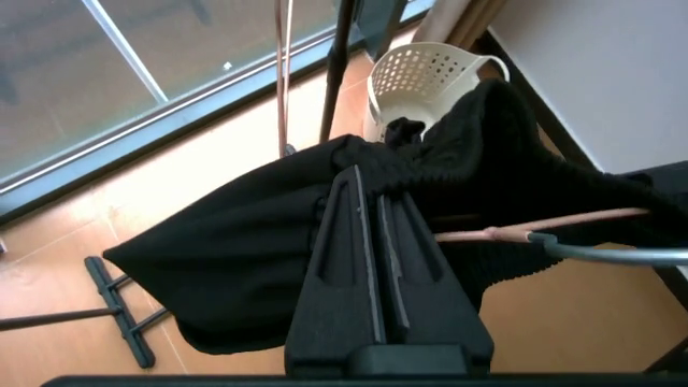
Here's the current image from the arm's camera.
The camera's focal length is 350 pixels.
1. What's the distance from my viewpoint to the point at (447,69)? Roughly is fine. Tell me briefly.
Roughly 1215 mm from the viewpoint.
2. What is the Euclidean distance between the point at (202,45) and the point at (447,69)? Roughly is fine. Tell me briefly.
I'd say 812 mm.
3. What's the camera depth reading for the point at (299,25)? Roughly is fine. Tell me briefly.
The depth is 1264 mm.
4. Could you estimate how far the point at (202,45) is from the camera? Roughly is fine. Tell me briefly.
About 1075 mm from the camera.
5. Depth estimate for the point at (657,137), please. Roughly is fine. Tell me briefly.
The depth is 1111 mm.
6. i need the depth for the point at (186,54)
Roughly is fine. Tell me briefly.
It's 1073 mm away.
7. How far into the scene is the point at (67,340), counting from the camera? Roughly is fine. Tell me briefly.
Approximately 1085 mm.
8. How far into the scene is the point at (619,138), counting from the camera? Roughly is fine. Tell me briefly.
Maybe 1203 mm.
